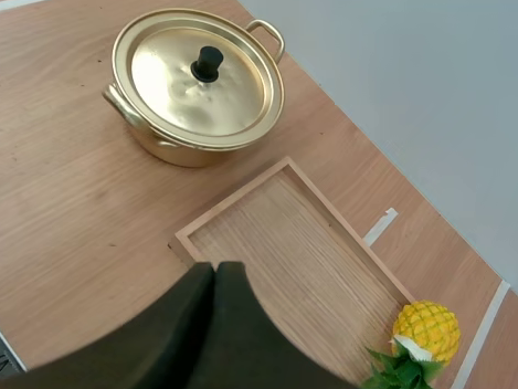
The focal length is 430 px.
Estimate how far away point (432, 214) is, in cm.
54.6
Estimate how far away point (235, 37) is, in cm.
45.8
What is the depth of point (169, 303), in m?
0.088
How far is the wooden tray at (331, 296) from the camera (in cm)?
40.7
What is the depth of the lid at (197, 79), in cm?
40.6
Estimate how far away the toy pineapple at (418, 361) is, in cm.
35.3
